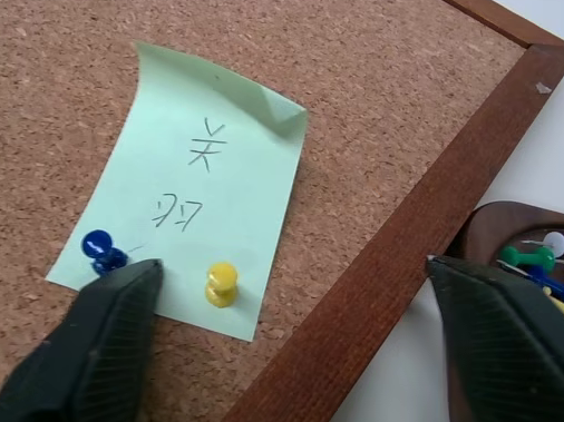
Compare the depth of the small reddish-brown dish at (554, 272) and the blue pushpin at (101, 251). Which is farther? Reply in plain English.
I think the small reddish-brown dish.
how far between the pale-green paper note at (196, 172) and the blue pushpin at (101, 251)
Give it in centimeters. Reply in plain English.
About 3.8 cm, straight-line.
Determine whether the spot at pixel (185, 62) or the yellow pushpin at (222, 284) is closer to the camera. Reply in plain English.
It's the yellow pushpin at (222, 284).
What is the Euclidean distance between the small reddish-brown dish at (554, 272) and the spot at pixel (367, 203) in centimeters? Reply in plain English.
I'd say 6.1 cm.
